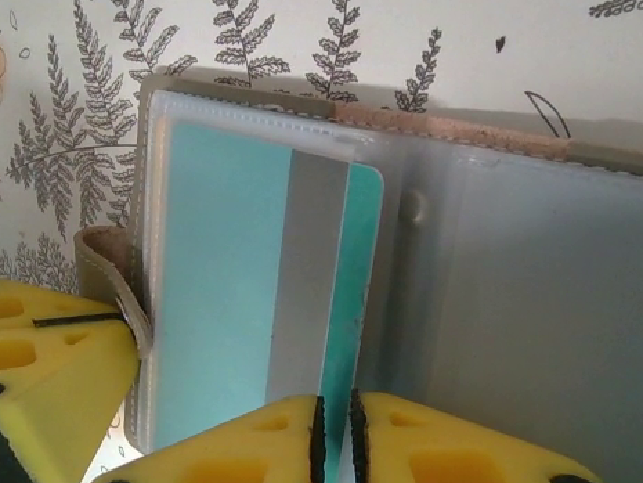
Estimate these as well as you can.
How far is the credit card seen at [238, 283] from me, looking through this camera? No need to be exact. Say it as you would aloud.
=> Eleven centimetres
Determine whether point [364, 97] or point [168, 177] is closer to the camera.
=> Point [364, 97]
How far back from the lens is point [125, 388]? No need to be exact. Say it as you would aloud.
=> Fourteen centimetres
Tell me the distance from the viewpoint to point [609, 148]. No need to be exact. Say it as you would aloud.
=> Eight centimetres
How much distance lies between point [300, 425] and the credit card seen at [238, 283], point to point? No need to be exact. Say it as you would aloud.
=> Four centimetres
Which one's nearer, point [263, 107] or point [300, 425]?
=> Point [300, 425]
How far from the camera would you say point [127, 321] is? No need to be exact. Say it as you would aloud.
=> Fourteen centimetres
